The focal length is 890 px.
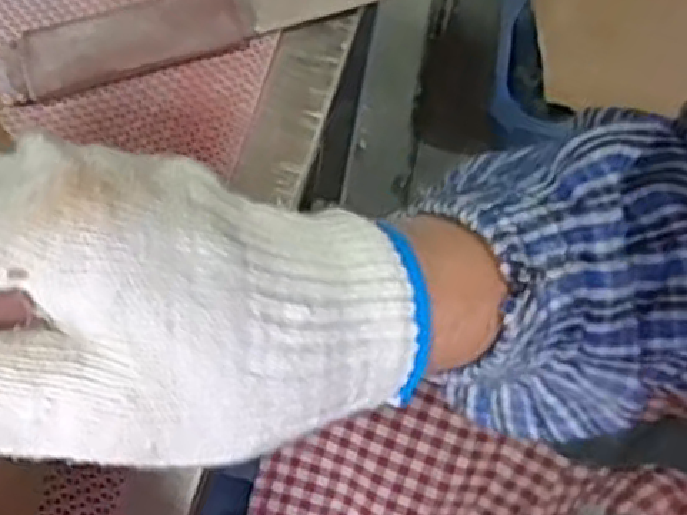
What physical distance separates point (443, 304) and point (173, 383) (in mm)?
71

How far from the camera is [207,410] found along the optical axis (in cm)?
19.2

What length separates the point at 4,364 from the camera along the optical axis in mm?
179

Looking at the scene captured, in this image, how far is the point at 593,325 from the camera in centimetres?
24.8

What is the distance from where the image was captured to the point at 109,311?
0.600 ft

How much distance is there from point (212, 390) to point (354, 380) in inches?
1.43

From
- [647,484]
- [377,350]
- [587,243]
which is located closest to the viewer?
[377,350]

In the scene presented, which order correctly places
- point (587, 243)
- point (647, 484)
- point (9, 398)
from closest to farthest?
point (9, 398) → point (587, 243) → point (647, 484)

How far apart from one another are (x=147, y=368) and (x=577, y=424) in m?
0.141

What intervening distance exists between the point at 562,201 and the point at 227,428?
11.1 cm

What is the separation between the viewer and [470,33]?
136.2 centimetres

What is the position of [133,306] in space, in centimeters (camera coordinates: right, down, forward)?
(-4.4, 1.0, 18.3)

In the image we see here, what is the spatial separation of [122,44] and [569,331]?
304 mm

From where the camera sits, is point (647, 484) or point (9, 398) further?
point (647, 484)

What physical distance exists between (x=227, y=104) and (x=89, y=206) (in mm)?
296

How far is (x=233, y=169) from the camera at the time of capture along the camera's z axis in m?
0.463

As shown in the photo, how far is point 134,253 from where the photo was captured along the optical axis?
0.185 m

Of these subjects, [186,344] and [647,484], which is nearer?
[186,344]

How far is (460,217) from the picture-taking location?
0.243 meters

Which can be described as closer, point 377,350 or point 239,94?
point 377,350

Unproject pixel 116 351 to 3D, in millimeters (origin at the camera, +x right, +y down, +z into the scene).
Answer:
(-47, 20, 183)

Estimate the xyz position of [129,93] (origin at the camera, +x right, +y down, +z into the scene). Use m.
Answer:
(-0.117, -0.089, 0.470)

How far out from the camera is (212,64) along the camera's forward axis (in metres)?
0.479
